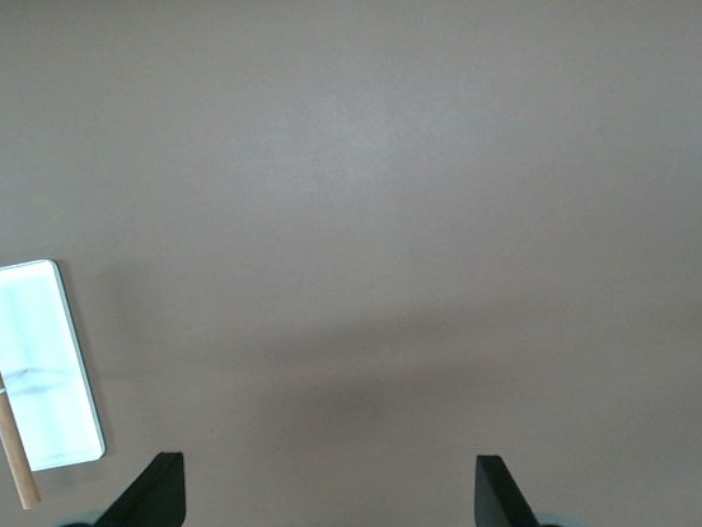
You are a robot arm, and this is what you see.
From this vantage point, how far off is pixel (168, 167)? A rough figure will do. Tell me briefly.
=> Looking through the camera, pixel (168, 167) is about 21 inches away.
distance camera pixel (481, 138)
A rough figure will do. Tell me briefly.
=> Pixel (481, 138) lies at roughly 21 inches from the camera.
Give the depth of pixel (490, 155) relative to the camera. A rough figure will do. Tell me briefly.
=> The scene depth at pixel (490, 155) is 21 inches.
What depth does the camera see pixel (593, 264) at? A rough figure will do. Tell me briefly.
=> The camera sees pixel (593, 264) at a depth of 21 inches.
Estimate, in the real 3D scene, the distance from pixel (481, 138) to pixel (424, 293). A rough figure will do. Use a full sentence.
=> The segment joining pixel (481, 138) and pixel (424, 293) has a length of 7 inches.
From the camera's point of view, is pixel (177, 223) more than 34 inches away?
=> Nope.
